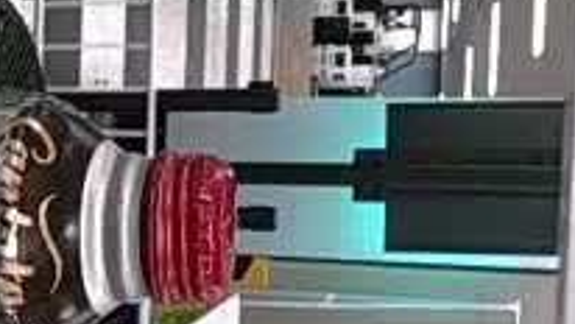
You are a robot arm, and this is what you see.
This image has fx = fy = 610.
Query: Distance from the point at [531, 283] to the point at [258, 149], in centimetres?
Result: 100 cm
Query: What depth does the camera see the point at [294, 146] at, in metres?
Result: 2.11 m
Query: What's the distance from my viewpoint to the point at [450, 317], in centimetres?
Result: 190 cm
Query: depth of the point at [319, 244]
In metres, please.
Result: 2.07 m
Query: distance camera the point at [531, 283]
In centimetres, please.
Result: 191 cm
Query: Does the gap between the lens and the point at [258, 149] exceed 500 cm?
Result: No
